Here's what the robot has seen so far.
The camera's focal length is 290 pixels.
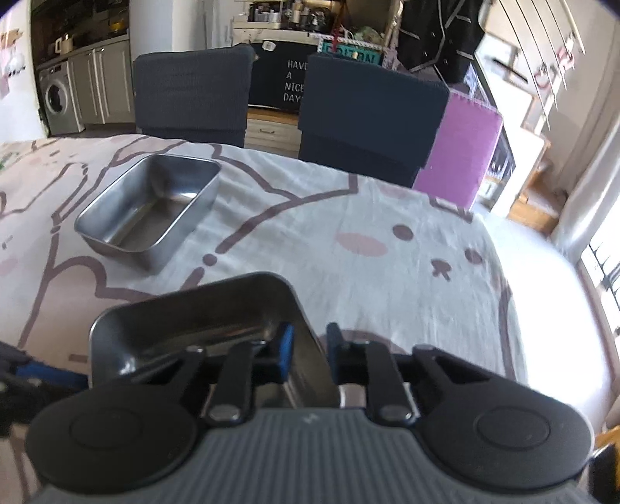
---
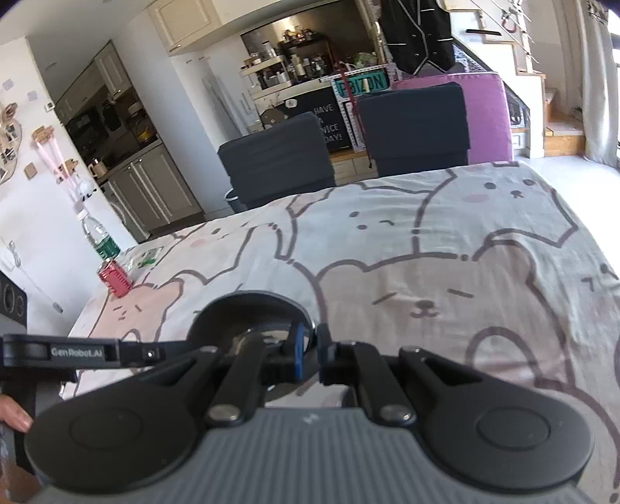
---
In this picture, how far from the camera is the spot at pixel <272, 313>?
I'd estimate 0.188 m.
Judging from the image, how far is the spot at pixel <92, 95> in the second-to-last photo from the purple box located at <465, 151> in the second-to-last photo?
3.072 m or so.
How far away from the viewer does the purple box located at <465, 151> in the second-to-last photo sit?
The camera is 1.382 m from the purple box located at <465, 151> in the second-to-last photo.
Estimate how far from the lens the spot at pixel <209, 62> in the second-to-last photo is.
Somewhere near 0.610 m.
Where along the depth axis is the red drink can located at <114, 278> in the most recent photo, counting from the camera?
About 0.604 m from the camera.
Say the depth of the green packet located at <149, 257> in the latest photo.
0.728 m or so.
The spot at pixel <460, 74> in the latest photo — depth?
Roughly 1.321 m from the viewpoint.
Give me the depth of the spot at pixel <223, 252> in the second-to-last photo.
That's 0.257 m.
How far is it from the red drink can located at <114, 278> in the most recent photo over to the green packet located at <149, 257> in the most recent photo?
roughly 0.141 m
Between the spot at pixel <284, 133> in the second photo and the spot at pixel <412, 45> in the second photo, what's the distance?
It's about 1.238 m.
